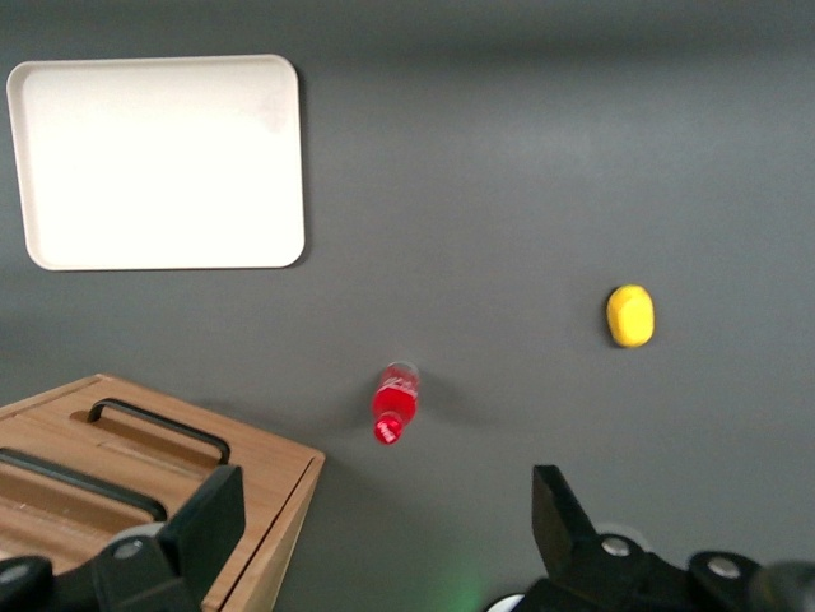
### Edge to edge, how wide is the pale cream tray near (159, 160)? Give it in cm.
27.1 cm

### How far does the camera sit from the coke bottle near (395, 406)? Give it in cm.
53.7 cm

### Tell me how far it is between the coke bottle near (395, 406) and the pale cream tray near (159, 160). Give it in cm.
44.8 cm

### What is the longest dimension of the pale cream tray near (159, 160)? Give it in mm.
381 mm

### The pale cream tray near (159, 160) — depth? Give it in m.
0.642 m

